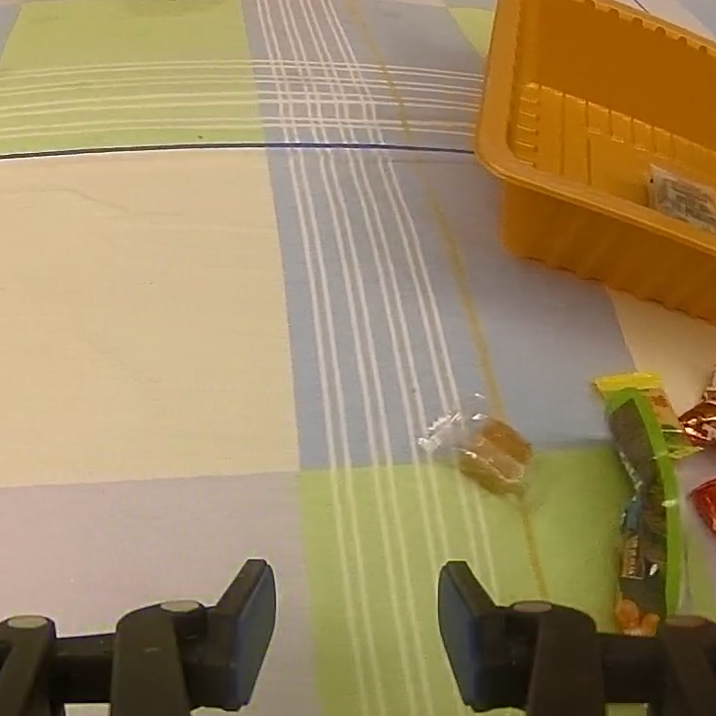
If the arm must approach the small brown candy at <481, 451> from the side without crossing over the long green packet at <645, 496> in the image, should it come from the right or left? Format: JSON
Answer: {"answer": "left"}
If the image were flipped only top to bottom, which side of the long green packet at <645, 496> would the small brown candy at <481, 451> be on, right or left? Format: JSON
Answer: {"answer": "left"}
